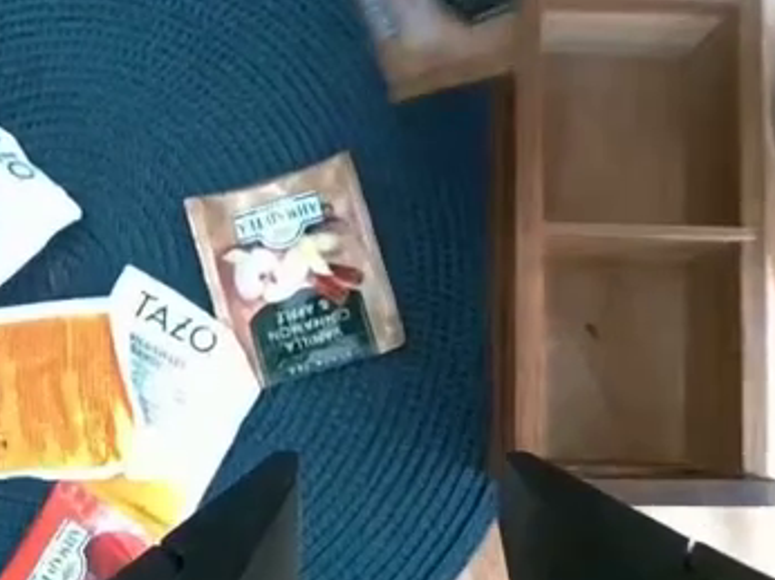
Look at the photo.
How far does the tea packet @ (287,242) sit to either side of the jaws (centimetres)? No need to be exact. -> 3 centimetres to the left.
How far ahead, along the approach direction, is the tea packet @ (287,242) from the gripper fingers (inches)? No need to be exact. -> That'd be 7 inches.
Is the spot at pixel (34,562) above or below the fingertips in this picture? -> The spot at pixel (34,562) appears below the fingertips in the picture.
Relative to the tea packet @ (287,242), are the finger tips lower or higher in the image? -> The finger tips are lower in the image.
